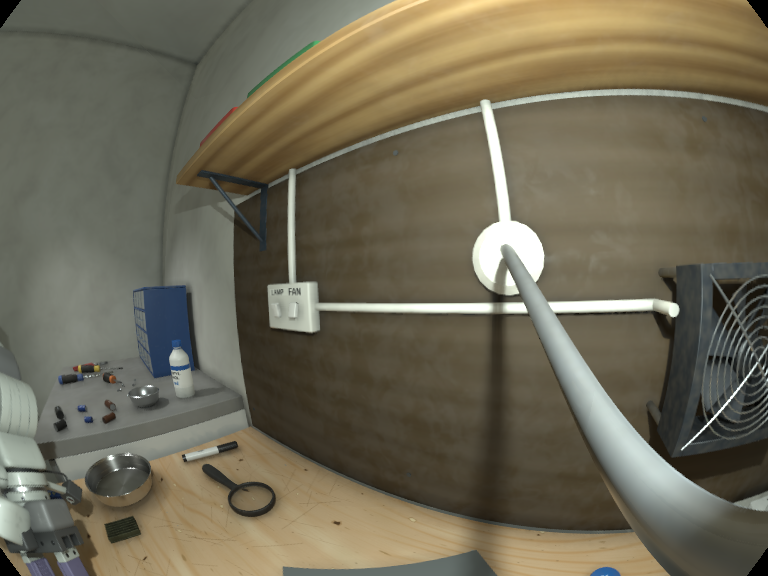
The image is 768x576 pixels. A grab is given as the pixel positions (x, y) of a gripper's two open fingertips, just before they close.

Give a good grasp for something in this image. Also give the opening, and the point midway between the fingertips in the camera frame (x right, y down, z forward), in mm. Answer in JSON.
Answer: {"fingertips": [[118, 548], [128, 515]], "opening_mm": 79, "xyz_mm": [-392, 366, 163]}

